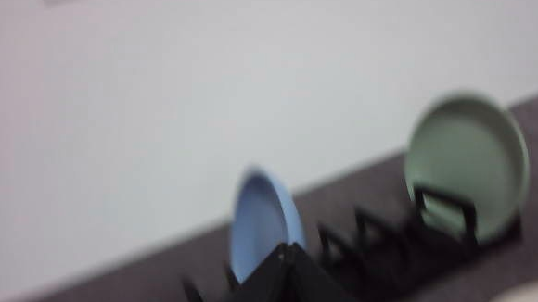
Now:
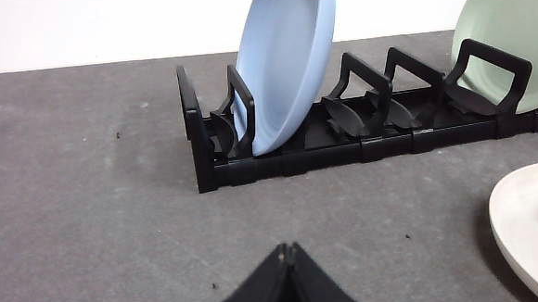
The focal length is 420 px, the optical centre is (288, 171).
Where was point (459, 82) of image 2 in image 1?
[423, 218]
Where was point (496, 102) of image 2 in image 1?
[458, 235]
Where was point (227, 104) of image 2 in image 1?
hidden
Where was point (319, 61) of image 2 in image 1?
hidden
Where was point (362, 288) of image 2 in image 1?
out of view
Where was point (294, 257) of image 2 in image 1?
on the gripper
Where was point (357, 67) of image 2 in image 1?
[334, 241]
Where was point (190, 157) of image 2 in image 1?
out of view
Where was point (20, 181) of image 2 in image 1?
out of view
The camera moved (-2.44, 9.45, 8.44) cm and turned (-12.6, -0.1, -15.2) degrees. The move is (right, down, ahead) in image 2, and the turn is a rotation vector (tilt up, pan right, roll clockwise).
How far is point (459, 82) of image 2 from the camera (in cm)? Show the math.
Same point in image 1: (423, 218)
Lens distortion: small
Corrected for the turn = (423, 218) rotated by (12.6, 0.1, 15.2) degrees = (418, 160)
Parallax in y = 160 − 82 = 78 px
Pixels from centre = 160 − 171 = -11 px
Depth = (focal length × move down − pixels from centre × move ahead) ÷ parallax = (420 × 9.45 − (-11) × 8.44) ÷ 78 = (3969 − (-92.84)) ÷ 78 = 4061.84 ÷ 78 = 52.1 cm
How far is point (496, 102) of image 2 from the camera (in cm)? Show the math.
Same point in image 1: (458, 235)
Lens distortion: small
Corrected for the turn = (458, 235) rotated by (12.6, 0.1, 15.2) degrees = (445, 185)
Parallax in y = 185 − 102 = 83 px
Pixels from centre = 185 − 171 = 14 px
Depth = (focal length × move down − pixels from centre × move ahead) ÷ parallax = (420 × 9.45 − 14 × 8.44) ÷ 83 = (3969 − 118.16) ÷ 83 = 3850.84 ÷ 83 = 46.4 cm
